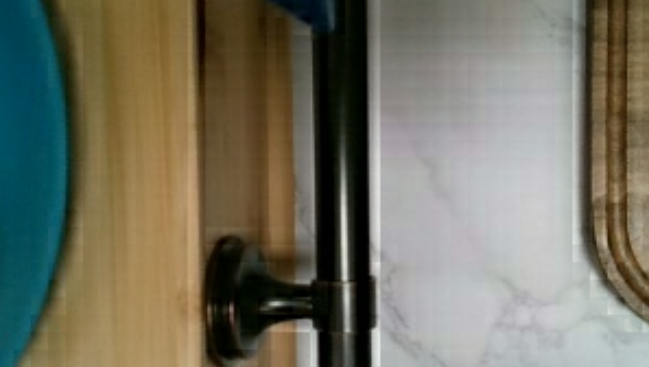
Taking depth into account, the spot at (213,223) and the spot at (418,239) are 11.8 centimetres apart.
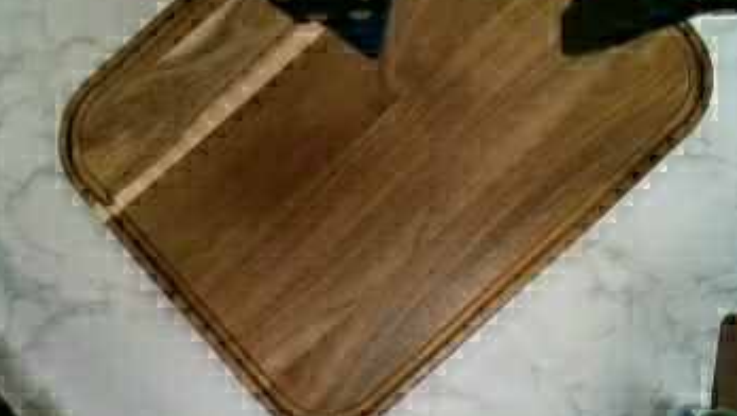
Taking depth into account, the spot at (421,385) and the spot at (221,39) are 28.0 centimetres apart.
